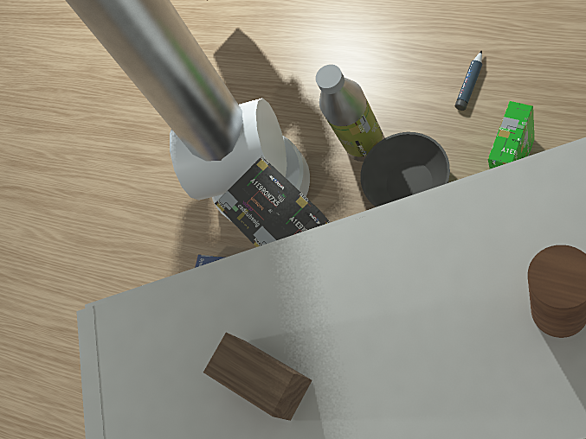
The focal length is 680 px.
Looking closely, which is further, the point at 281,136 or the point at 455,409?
the point at 281,136

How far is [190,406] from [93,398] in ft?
0.276

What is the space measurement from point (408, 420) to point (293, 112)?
578 millimetres

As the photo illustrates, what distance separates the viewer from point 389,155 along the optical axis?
0.859 meters

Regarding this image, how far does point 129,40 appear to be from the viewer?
0.618 meters

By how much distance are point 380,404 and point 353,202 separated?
43.8cm

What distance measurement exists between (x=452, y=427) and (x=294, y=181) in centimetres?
48.0

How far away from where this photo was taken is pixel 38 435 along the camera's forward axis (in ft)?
2.977

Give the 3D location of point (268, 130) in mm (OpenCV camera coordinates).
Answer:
(-28, -104, 802)

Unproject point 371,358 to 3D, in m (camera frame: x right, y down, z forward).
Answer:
(0.054, 0.096, 0.469)

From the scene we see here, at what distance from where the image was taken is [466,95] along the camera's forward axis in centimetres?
85.3

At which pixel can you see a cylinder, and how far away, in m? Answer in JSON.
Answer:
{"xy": [561, 289], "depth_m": 0.361}

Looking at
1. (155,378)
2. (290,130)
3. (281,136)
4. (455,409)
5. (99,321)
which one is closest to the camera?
(455,409)

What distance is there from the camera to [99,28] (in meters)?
0.607

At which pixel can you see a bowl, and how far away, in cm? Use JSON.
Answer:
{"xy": [403, 168], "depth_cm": 85.8}

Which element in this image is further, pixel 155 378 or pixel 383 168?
pixel 383 168

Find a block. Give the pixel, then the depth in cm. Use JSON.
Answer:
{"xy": [257, 377], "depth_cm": 45.4}

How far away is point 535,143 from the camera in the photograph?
2.674 ft

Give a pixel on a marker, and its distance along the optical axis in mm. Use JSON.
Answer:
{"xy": [469, 83], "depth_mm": 856}

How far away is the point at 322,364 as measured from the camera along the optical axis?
1.573ft

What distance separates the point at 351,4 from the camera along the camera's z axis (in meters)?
0.977
